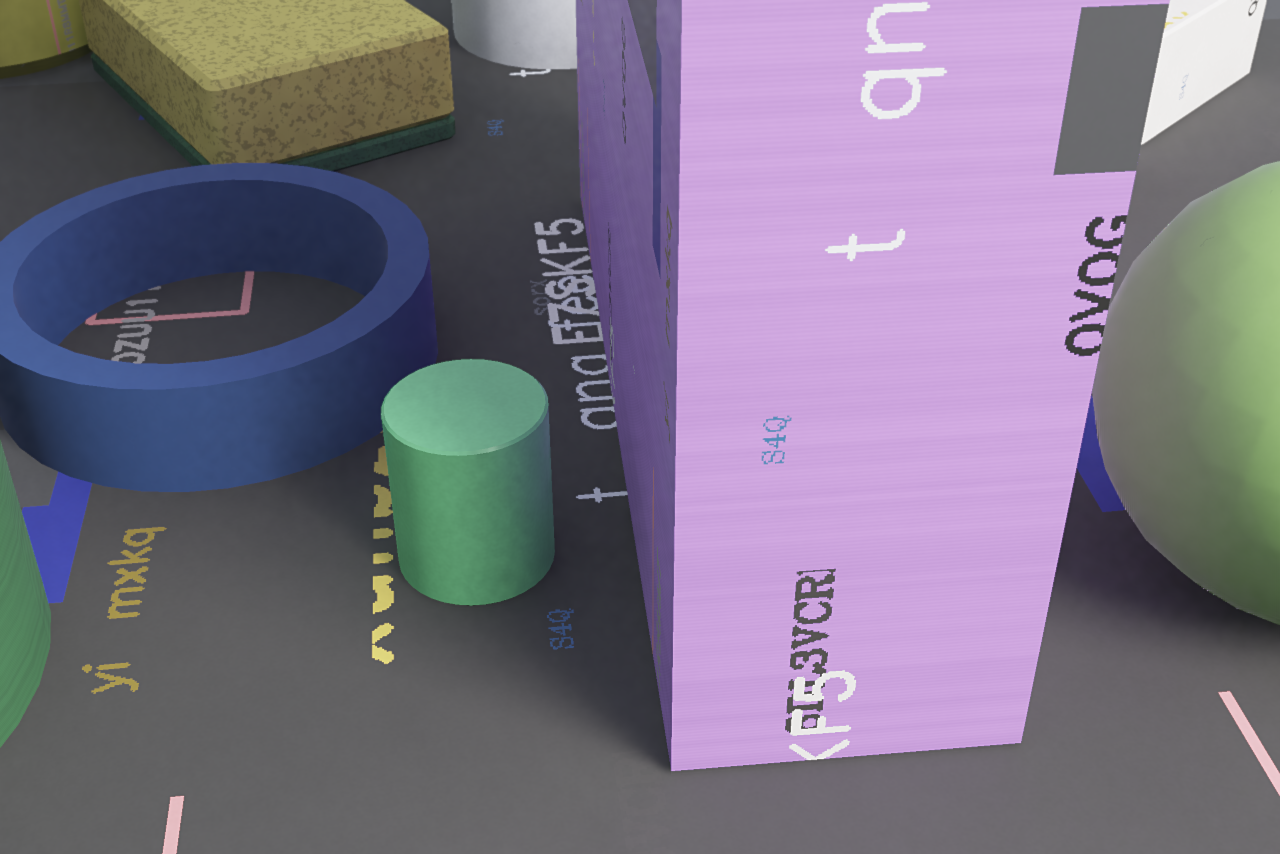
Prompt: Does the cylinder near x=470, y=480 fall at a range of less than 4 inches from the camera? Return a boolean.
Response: false

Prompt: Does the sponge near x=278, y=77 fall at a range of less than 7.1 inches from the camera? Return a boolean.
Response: false

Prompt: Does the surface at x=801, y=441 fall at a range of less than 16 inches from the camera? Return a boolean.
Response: true

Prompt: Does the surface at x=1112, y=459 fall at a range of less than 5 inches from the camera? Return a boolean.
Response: false

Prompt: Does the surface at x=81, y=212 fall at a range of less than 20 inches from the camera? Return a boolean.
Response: true

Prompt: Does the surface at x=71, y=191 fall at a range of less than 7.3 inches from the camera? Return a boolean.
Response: false

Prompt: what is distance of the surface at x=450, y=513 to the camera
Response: Roughly 10.4 inches.

